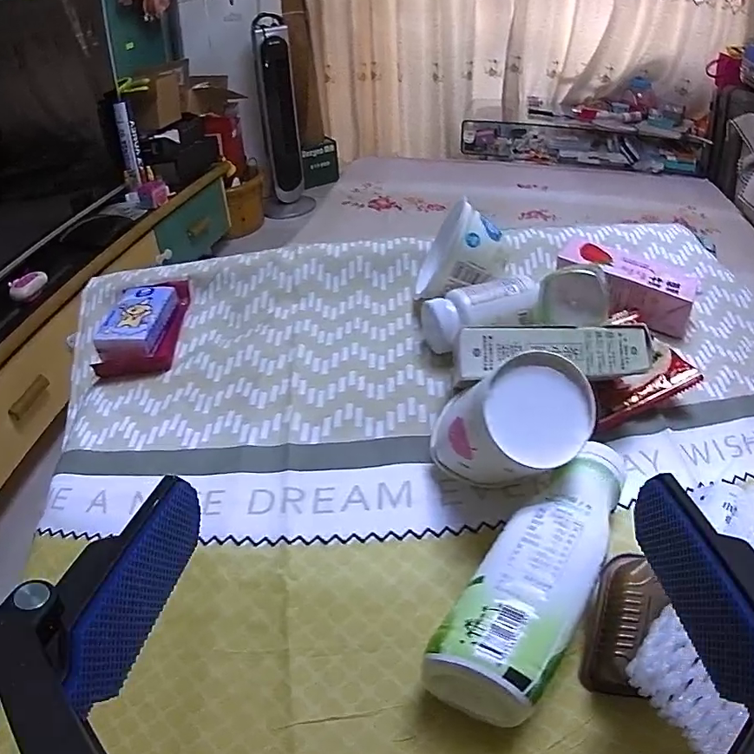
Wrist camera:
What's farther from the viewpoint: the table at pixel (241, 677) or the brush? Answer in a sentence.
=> From the camera's viewpoint, the farther of the table and the brush is the table.
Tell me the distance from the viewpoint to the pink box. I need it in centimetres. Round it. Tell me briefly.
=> The pink box sits 41 cm from the camera.
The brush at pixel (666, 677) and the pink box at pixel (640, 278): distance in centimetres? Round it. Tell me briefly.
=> The brush and the pink box are 32 cm apart.
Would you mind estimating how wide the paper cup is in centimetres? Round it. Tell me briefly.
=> Edge to edge, the paper cup spans 5 cm.
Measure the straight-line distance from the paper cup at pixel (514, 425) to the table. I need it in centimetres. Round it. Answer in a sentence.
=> The distance separating the paper cup and the table is roughly 17 cm.
